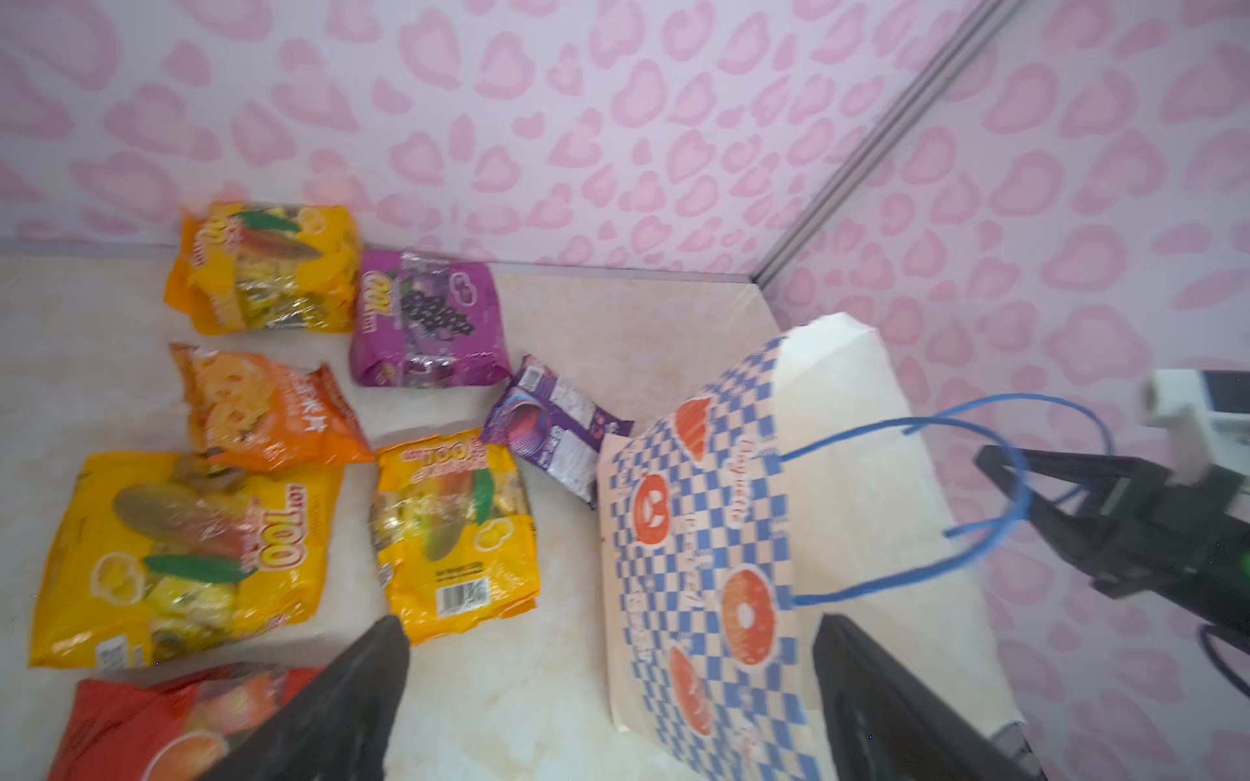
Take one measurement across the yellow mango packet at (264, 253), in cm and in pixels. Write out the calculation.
True size ≈ 13.1 cm
Edges: (261, 329), (266, 204)
Apparent size = √((266 − 261)² + (329 − 204)²) = 125 px
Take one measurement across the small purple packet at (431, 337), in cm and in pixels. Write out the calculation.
True size ≈ 14.3 cm
Edges: (427, 387), (439, 259)
Apparent size = √((439 − 427)² + (387 − 259)²) = 129 px
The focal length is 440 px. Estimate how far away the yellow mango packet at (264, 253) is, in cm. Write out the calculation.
Depth = focal length × true size / apparent size = 440 × 13.1 / 125 = 46.1 cm
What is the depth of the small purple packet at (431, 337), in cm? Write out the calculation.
Depth = focal length × true size / apparent size = 440 × 14.3 / 129 = 48.8 cm
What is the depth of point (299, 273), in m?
0.45
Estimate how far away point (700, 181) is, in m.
0.65
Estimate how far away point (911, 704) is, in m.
0.07
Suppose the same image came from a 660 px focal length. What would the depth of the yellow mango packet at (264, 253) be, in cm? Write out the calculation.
Depth = focal length × true size / apparent size = 660 × 13.1 / 125 = 69.2 cm
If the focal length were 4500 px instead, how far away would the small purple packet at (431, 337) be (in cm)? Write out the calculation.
Depth = focal length × true size / apparent size = 4500 × 14.3 / 129 = 498.8 cm
